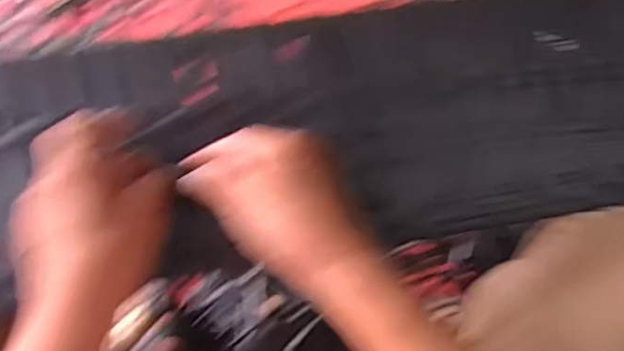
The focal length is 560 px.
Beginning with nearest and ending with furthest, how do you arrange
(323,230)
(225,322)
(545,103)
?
(323,230), (545,103), (225,322)

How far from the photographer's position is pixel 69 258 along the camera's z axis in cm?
34.6

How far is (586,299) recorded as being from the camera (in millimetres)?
450

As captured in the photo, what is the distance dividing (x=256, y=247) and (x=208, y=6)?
829mm

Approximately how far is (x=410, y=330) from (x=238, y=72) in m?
0.233

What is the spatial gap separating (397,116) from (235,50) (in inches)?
5.26

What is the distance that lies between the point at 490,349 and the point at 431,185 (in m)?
0.158

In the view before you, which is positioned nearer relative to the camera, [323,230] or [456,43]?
[323,230]

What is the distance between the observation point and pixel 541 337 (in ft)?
1.469

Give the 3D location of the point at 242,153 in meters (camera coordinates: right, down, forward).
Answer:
(-0.045, -0.015, 0.385)

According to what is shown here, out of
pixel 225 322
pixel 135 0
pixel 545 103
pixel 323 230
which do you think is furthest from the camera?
pixel 135 0

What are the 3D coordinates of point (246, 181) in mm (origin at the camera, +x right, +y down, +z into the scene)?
(-40, 4, 368)

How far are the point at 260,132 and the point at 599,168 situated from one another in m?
0.272

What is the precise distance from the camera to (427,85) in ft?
1.427

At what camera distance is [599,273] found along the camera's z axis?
45.8cm

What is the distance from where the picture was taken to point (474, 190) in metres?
0.419

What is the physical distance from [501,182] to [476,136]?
0.041 meters

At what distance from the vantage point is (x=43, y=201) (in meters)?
0.357

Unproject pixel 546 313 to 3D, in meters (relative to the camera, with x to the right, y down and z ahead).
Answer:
(0.202, 0.119, 0.461)

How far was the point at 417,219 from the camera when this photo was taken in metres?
0.418

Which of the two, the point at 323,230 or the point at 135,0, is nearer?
the point at 323,230

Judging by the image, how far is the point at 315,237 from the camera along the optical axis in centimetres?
34.2
